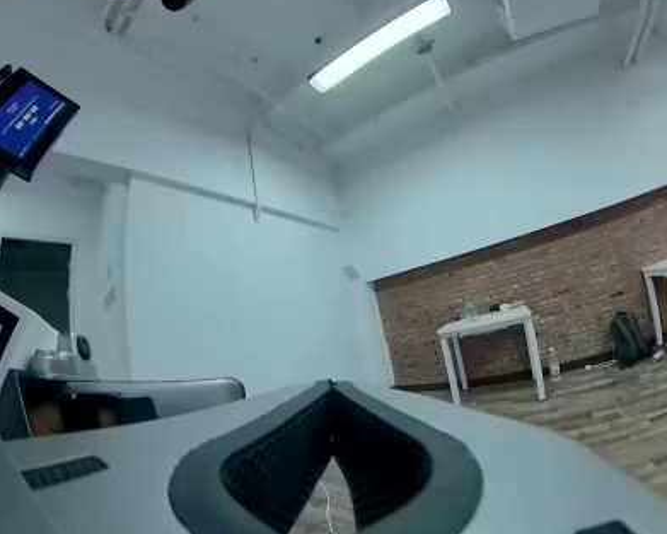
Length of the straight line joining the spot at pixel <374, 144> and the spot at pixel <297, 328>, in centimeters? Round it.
It comes to 252 cm.

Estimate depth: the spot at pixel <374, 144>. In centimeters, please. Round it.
It's about 319 cm away.

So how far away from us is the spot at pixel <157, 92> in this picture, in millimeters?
1594 mm, roughly.

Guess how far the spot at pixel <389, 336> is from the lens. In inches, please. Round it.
Roughly 123 in from the viewpoint.

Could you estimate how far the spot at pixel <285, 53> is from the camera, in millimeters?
The spot at pixel <285, 53> sits about 2003 mm away.

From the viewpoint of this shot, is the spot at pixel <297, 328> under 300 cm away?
Yes

